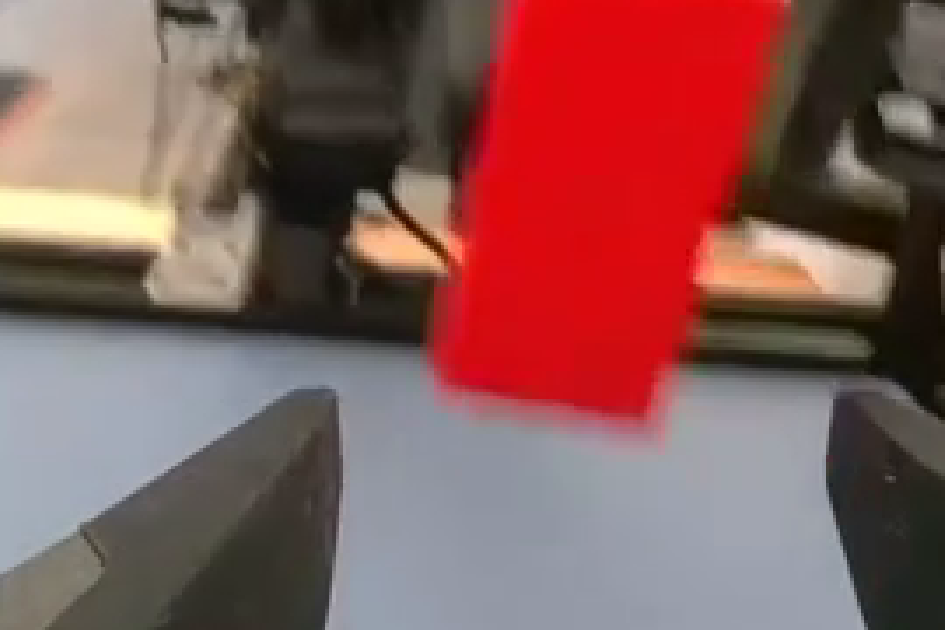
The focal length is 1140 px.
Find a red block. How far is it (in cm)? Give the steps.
Position in the image: (645, 1)
Endpoints: (481, 134), (729, 196)
Apparent size = sqrt((729 - 481)^2 + (196 - 134)^2) = 256 px
Actual size: about 3.1 cm
Depth = focal length * actual size / apparent size = 1140 * 3.1 / 256 = 13.8 cm
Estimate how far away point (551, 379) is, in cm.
14.6
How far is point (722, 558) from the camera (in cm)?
50.1
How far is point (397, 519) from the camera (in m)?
0.498
